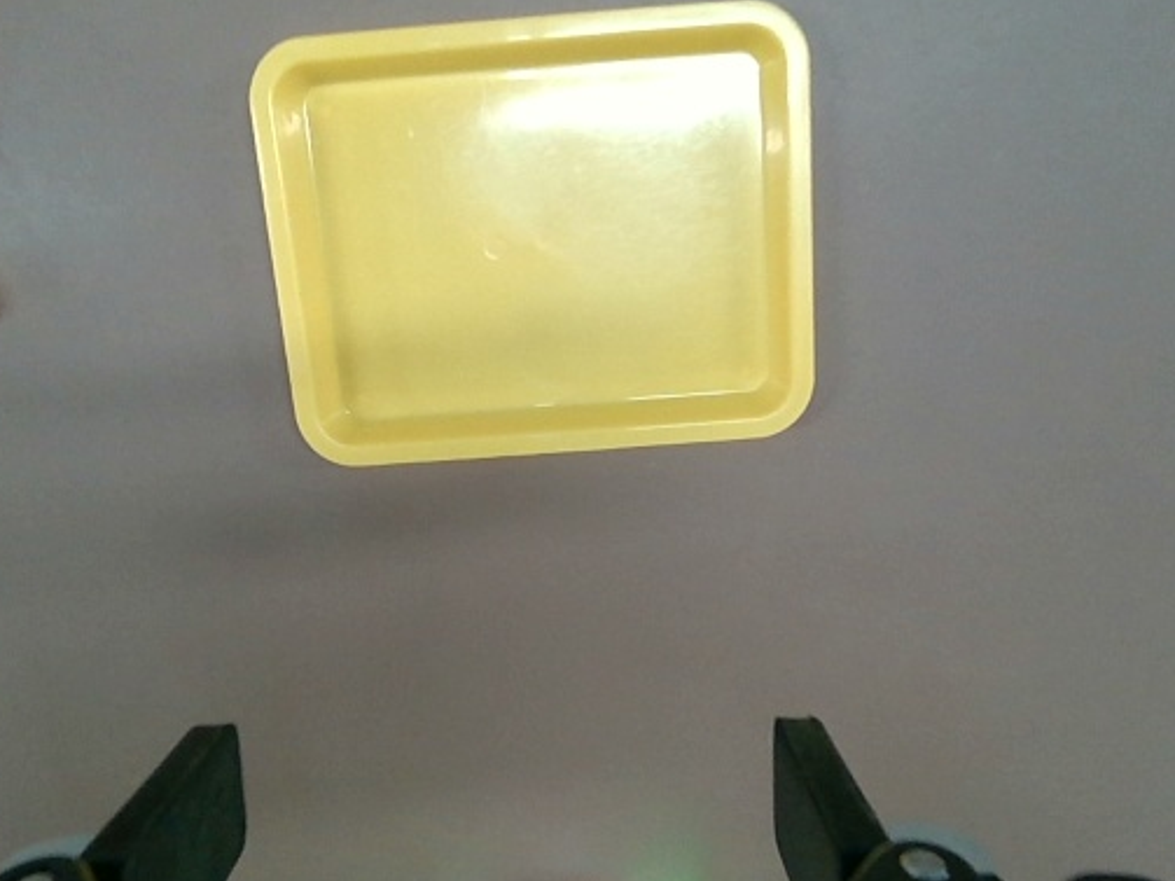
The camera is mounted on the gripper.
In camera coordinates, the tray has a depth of 58 centimeters.
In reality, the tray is 33 centimeters wide.
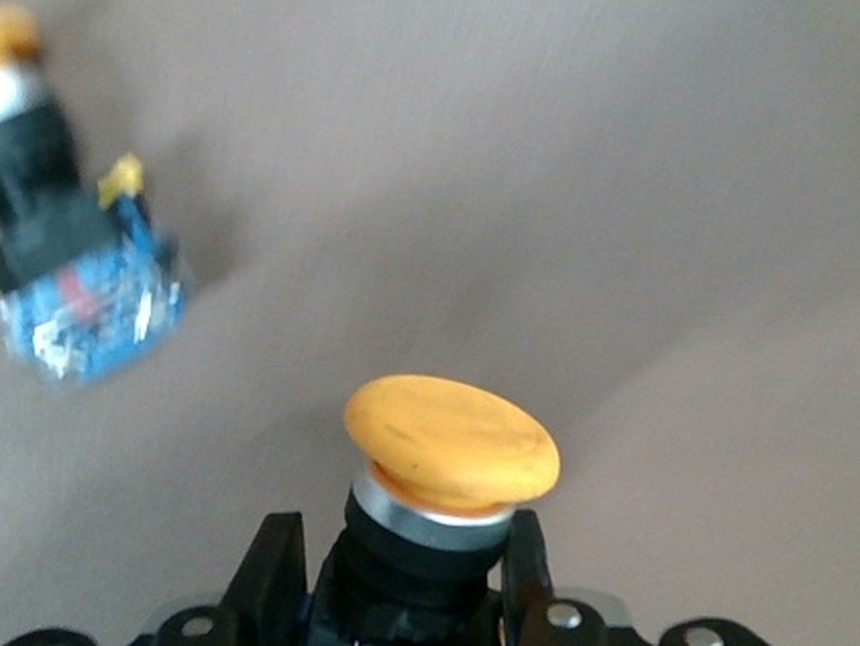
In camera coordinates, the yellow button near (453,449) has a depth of 13 centimeters.
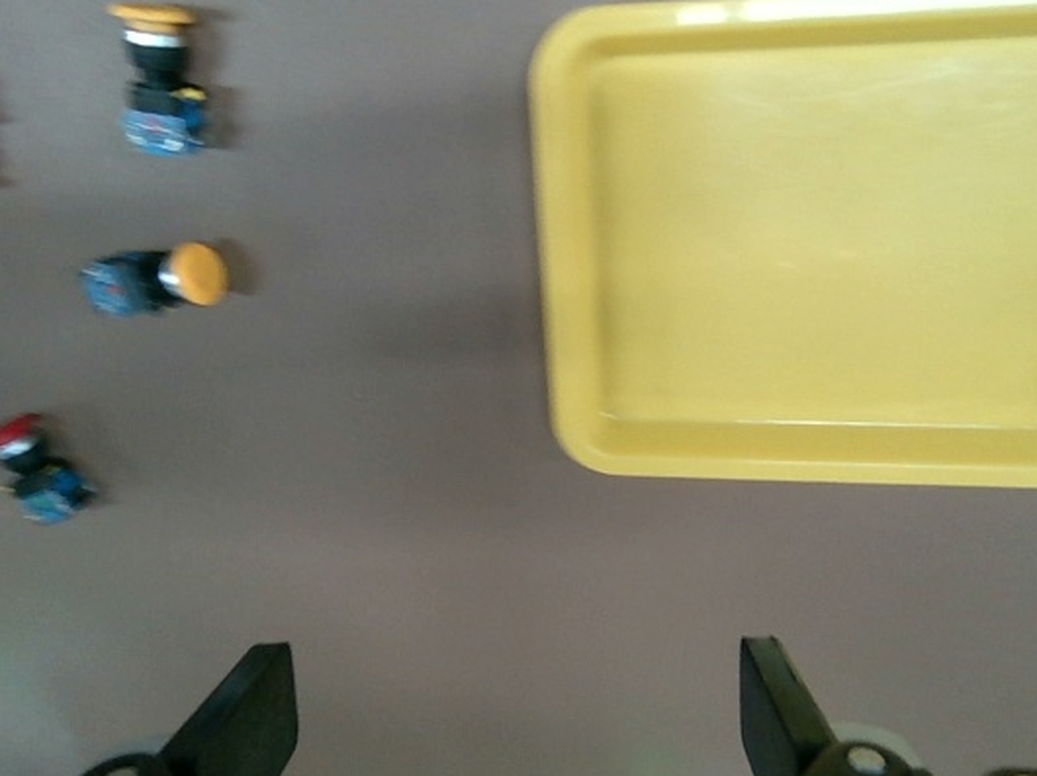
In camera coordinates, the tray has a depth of 41 centimeters.
